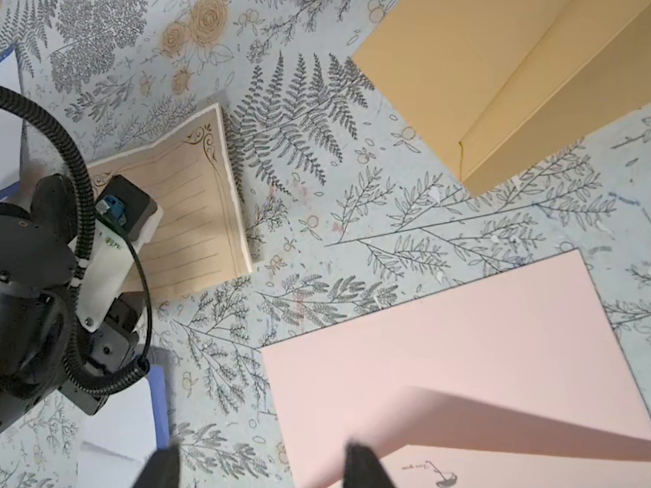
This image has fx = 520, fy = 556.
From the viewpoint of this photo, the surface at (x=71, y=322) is 28.7 centimeters away.
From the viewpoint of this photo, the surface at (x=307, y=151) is 37.4 centimeters away.
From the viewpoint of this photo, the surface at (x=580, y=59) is 29.2 centimeters away.
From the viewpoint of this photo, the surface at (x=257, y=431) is 40.4 centimeters away.
